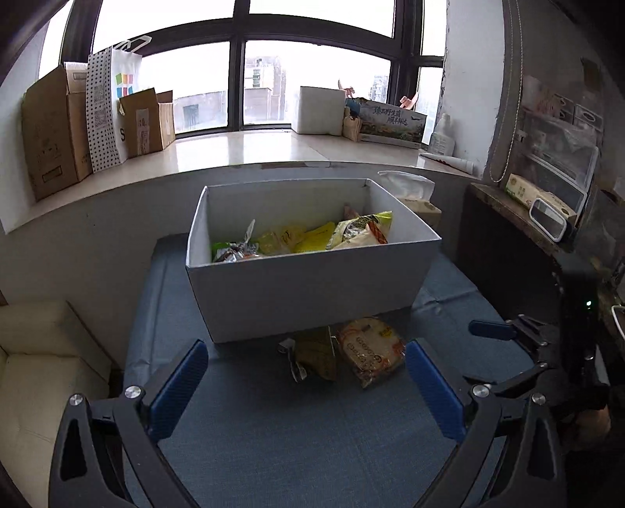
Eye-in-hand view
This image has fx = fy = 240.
camera depth of the spot at pixel (x=122, y=211):
37.2 centimetres.
the spot at pixel (x=393, y=127) camera range:
72.3 centimetres.
how much farther the spot at pixel (x=384, y=149) is than the spot at pixel (x=193, y=256):
43.5 centimetres.
the spot at pixel (x=161, y=381) camera depth:
7.1 centimetres.
the spot at pixel (x=357, y=248) depth estimate:
23.0 centimetres.
camera depth of the spot at pixel (x=270, y=169):
43.4 centimetres.
